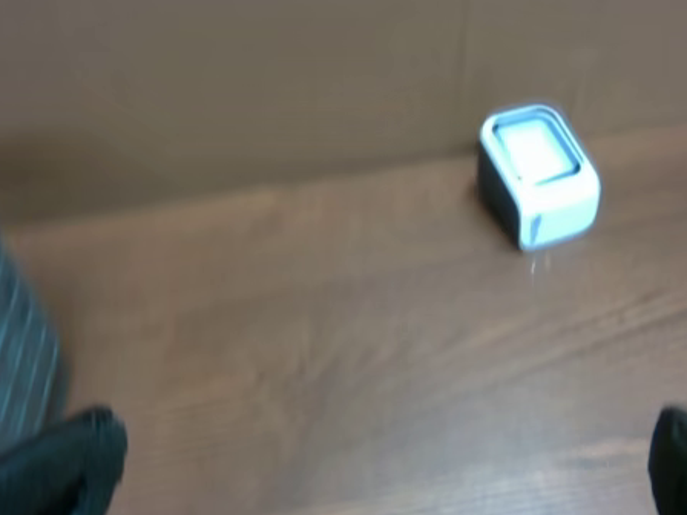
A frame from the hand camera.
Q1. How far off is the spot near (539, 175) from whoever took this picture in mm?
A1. roughly 474mm

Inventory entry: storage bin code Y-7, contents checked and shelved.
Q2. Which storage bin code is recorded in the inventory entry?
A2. Bin code Y-7

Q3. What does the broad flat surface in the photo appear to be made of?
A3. Wood or wood-effect material

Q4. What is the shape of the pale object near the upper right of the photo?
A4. It is a block with rounded corners and a recessed, roughly rectangular top.

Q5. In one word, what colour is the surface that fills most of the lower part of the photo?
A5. Brown

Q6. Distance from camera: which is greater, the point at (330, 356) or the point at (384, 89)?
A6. the point at (384, 89)

